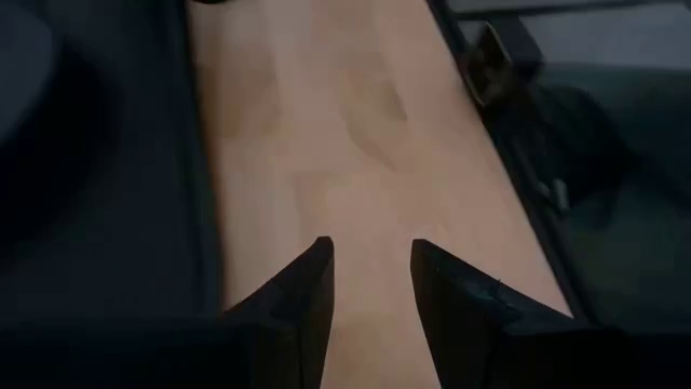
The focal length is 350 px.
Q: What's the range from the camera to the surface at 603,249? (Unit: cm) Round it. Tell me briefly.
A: From the viewpoint of this photo, the surface at 603,249 is 22 cm away.
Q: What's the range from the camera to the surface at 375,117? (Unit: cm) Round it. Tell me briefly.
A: From the viewpoint of this photo, the surface at 375,117 is 27 cm away.
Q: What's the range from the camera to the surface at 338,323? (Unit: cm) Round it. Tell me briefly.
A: From the viewpoint of this photo, the surface at 338,323 is 20 cm away.
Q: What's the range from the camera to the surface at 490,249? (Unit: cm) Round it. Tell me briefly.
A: From the viewpoint of this photo, the surface at 490,249 is 22 cm away.
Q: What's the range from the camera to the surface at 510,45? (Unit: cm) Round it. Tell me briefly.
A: From the viewpoint of this photo, the surface at 510,45 is 23 cm away.
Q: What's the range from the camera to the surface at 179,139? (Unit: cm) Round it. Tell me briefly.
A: From the viewpoint of this photo, the surface at 179,139 is 25 cm away.
